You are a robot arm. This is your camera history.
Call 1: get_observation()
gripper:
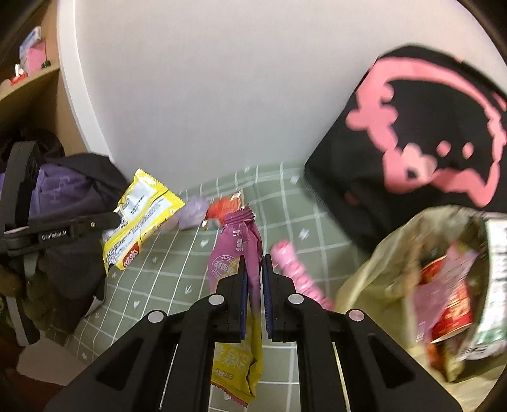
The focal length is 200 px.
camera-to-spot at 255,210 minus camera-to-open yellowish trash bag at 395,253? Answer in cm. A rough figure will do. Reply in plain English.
21 cm, approximately.
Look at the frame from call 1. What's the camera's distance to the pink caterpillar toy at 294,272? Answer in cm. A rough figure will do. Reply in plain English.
Roughly 26 cm from the viewpoint.
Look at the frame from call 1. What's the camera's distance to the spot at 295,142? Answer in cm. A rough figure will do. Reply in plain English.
The depth is 34 cm.
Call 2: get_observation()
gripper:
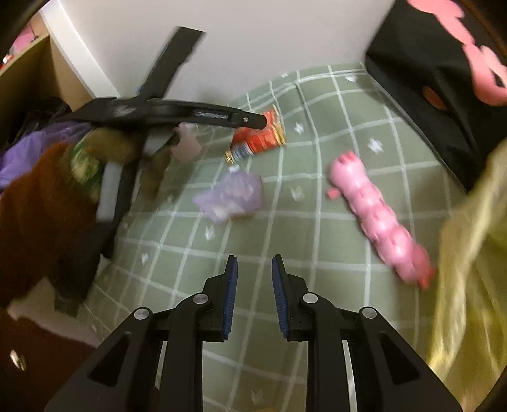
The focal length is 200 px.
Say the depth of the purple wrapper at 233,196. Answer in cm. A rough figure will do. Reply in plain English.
It's roughly 23 cm from the lens.
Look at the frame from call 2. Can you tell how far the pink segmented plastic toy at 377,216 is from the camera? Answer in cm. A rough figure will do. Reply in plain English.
It's 14 cm away.
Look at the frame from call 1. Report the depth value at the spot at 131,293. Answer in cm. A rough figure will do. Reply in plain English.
Approximately 29 cm.
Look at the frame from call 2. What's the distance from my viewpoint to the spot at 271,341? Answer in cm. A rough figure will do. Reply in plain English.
I'd estimate 13 cm.
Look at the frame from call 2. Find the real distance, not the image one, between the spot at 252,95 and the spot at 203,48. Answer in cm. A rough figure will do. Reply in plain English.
12 cm
